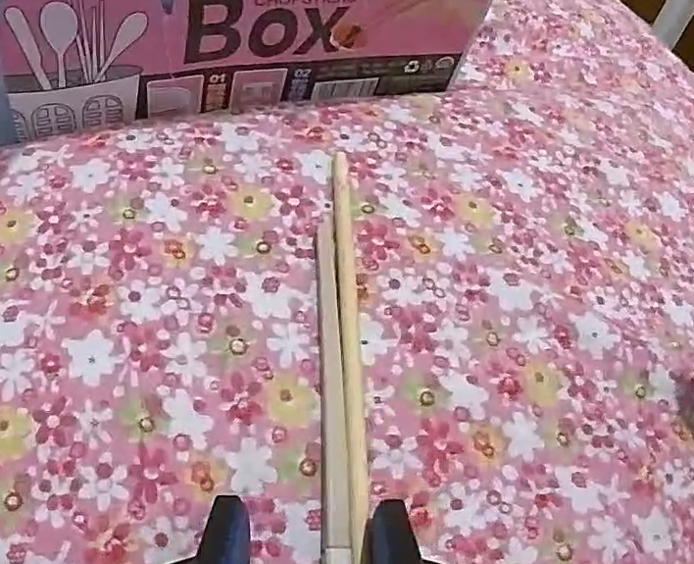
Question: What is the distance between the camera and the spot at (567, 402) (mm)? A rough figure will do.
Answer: 154

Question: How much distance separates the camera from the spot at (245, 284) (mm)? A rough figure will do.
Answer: 154

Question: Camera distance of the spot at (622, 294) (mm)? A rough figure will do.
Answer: 184

